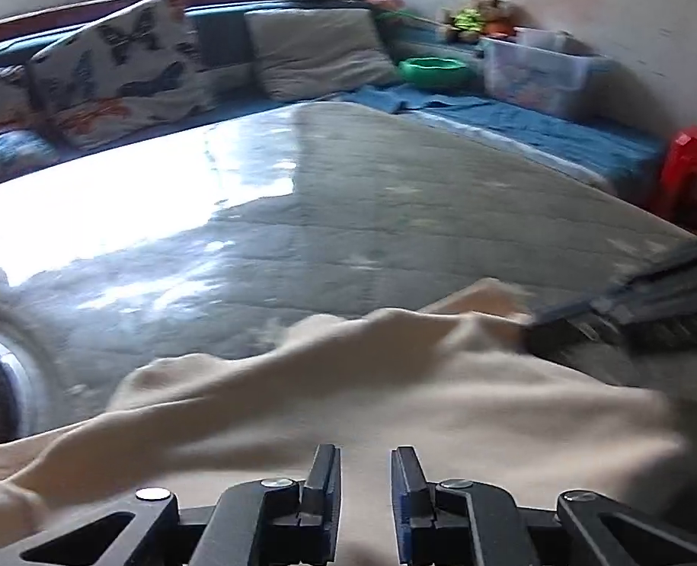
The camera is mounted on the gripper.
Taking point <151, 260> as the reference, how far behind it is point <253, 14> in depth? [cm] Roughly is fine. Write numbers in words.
One hundred seventy centimetres
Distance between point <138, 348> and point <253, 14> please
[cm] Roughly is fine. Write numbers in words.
Two hundred twelve centimetres
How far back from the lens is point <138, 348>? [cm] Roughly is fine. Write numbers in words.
Twenty-eight centimetres
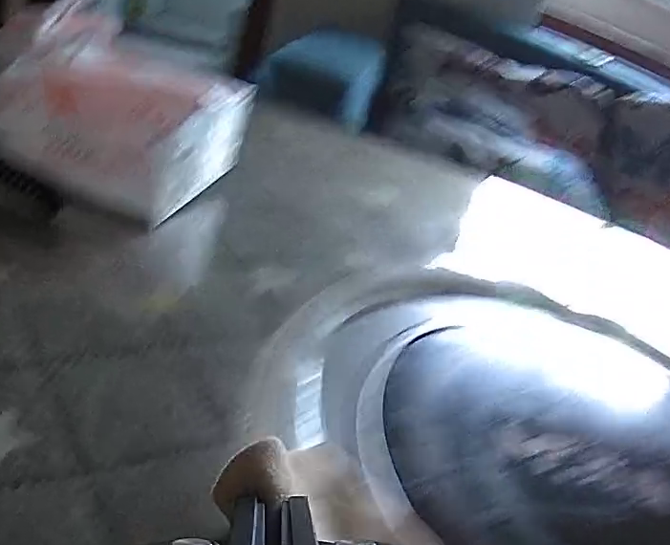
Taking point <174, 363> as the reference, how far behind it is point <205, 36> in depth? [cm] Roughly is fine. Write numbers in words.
Three hundred forty-nine centimetres
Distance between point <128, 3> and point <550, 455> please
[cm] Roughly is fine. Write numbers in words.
Three hundred eighty-six centimetres
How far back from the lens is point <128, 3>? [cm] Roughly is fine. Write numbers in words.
Three hundred sixty centimetres
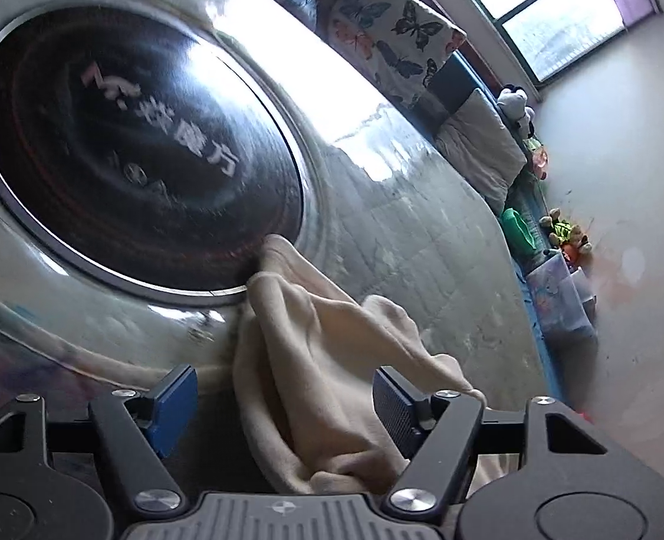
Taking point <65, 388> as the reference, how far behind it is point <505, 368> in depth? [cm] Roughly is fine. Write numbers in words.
Thirty-four centimetres
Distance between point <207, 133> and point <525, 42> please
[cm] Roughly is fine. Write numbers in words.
Three hundred seventeen centimetres
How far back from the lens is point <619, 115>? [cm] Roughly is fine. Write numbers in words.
Two hundred twenty-nine centimetres
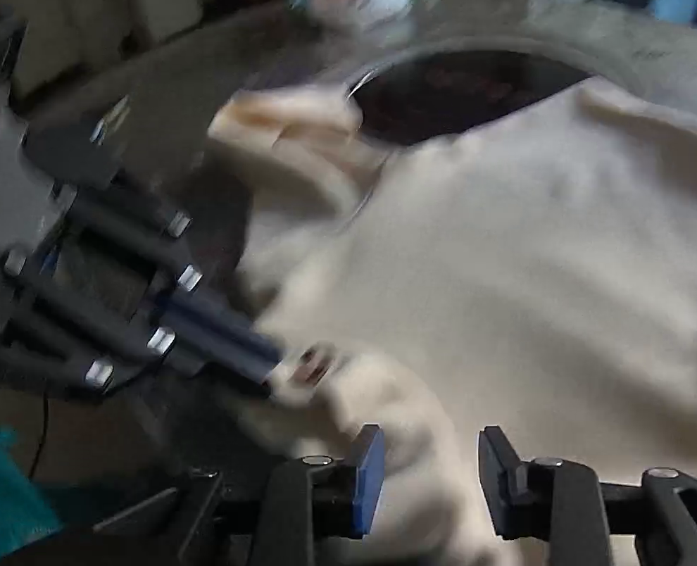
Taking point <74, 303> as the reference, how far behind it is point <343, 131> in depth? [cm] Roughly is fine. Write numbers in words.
Twenty centimetres
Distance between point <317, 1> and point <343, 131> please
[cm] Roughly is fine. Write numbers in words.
Thirty-five centimetres
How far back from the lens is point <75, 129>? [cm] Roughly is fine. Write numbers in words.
Twenty-one centimetres
